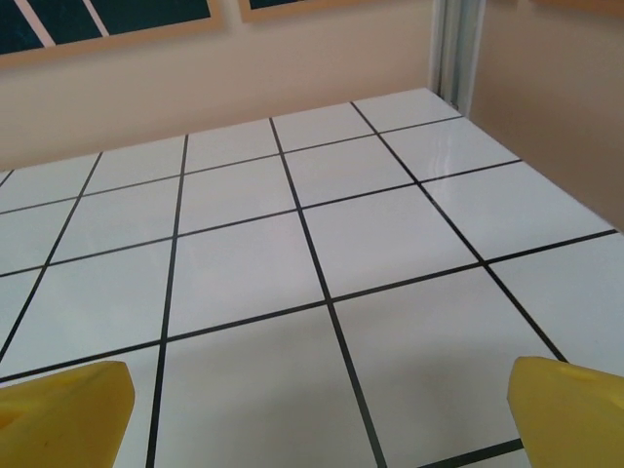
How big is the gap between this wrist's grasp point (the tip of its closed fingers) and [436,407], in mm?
108

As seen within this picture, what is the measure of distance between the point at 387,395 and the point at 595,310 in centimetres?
12.3

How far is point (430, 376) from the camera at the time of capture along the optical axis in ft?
0.61

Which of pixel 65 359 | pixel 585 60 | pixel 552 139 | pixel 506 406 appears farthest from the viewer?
pixel 552 139

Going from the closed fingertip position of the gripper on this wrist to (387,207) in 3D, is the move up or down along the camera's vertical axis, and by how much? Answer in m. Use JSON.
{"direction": "up", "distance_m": 0.058}

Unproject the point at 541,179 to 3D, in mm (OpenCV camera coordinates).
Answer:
(180, -46, 300)

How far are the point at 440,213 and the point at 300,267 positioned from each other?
0.11 meters

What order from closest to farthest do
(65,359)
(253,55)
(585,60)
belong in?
(65,359) < (585,60) < (253,55)

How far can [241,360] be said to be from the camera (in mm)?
207

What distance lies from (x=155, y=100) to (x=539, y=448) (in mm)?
464

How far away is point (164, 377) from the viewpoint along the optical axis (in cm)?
20.4

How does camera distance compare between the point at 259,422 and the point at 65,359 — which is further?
the point at 65,359

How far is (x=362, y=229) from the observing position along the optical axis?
0.916 feet

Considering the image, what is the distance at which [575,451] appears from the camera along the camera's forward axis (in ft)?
0.23

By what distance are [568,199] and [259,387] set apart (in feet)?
0.82

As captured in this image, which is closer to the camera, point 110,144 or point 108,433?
point 108,433

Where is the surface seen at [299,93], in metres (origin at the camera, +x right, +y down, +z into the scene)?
(-0.014, -0.174, 0.462)

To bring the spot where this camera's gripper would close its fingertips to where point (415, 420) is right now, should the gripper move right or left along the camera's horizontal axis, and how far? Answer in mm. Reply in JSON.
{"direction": "right", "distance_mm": 45}

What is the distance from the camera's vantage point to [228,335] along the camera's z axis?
22.1cm

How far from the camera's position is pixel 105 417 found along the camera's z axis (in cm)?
8.3

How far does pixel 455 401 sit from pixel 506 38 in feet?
1.24

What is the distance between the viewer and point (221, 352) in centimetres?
21.3

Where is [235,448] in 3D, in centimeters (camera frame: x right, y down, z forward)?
(-3.4, 9.5, 17.2)

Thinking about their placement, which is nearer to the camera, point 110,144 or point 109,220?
point 109,220

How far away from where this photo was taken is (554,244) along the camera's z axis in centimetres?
24.5

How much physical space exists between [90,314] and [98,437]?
193mm

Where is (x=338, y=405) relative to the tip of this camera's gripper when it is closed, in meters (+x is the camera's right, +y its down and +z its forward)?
(0.011, 0.045, 0.089)
